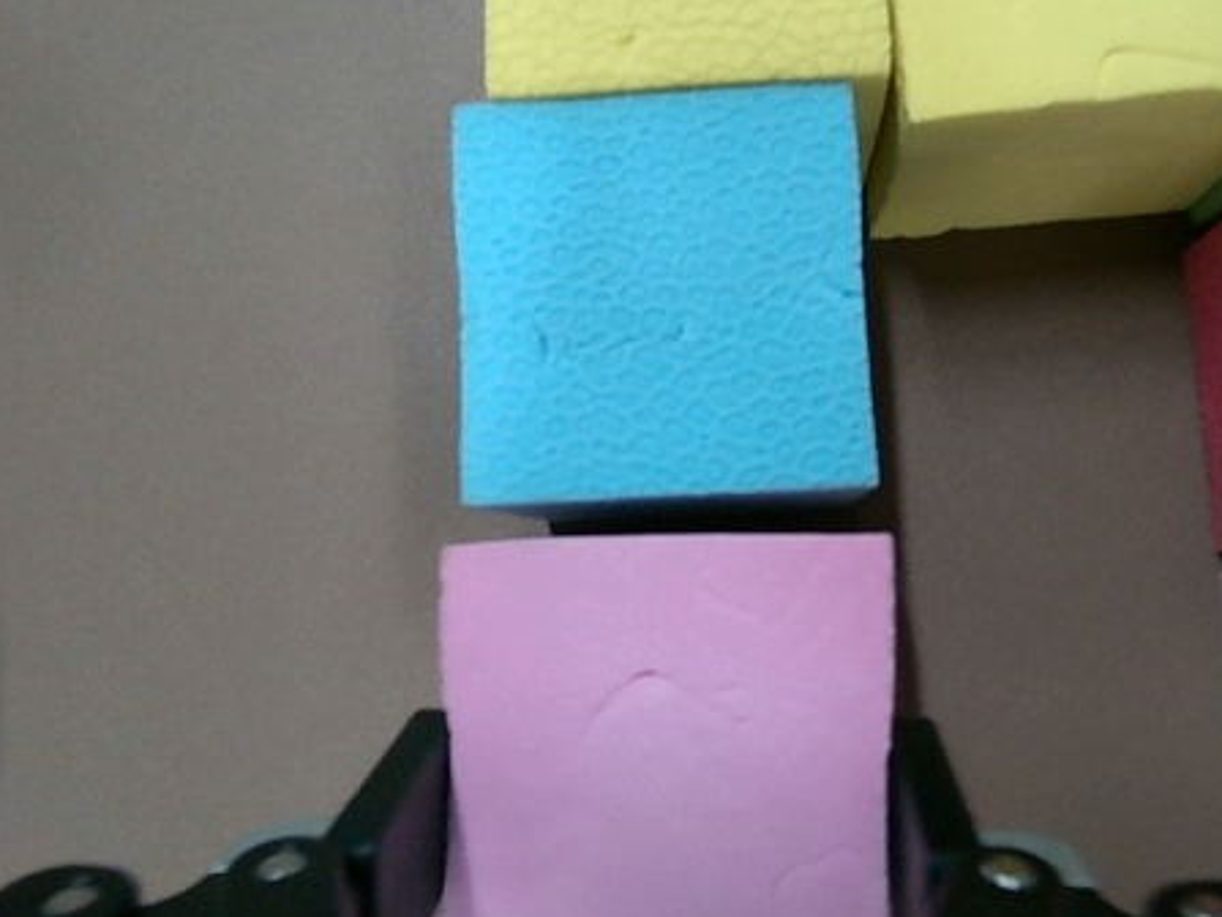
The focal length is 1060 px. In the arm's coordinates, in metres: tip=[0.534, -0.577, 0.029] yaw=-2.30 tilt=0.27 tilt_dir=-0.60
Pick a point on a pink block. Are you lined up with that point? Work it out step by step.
Pink block: at (672, 700)
Where the gripper would land: (672, 796)
Offset right in the picture ≈ 0.003 m
Offset up in the picture ≈ 0.018 m
Picture right, in the arm's axes = (cos(yaw), sin(yaw)) = (cos(-2.30), sin(-2.30)) = (-0.666, -0.746)
Picture up, in the arm's axes = (-sin(yaw), cos(yaw)) = (0.746, -0.666)
Move = offset right * picture right + offset up * picture up = 0.003 * (-0.666, -0.746) + 0.018 * (0.746, -0.666) = (0.011, -0.014) m
New position = tip + move = (0.534, -0.577) + (0.011, -0.014) = (0.545, -0.591) m
Length of the move = sqrt(0.011^2 + (-0.014)^2) = 0.018 m
Lined up (within 0.02 m)? 0.018 < 0.02, so yes
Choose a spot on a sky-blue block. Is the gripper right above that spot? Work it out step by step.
Sky-blue block: at (661, 246)
Where the gripper would land: (672, 796)
Offset right in the picture ≈ 0.002 m
Offset up in the picture ≈ 0.080 m
Picture right, in the arm's axes = (cos(yaw), sin(yaw)) = (cos(-2.30), sin(-2.30)) = (-0.666, -0.746)
Picture up, in the arm's axes = (-sin(yaw), cos(yaw)) = (0.746, -0.666)
Move = offset right * picture right + offset up * picture up = 0.002 * (-0.666, -0.746) + 0.080 * (0.746, -0.666) = (0.058, -0.055) m
New position = tip + move = (0.534, -0.577) + (0.058, -0.055) = (0.592, -0.632) m
Length of the move = sqrt(0.058^2 + (-0.055)^2) = 0.080 m
Lined up (within 0.02 m)? 0.080 >= 0.02, so no
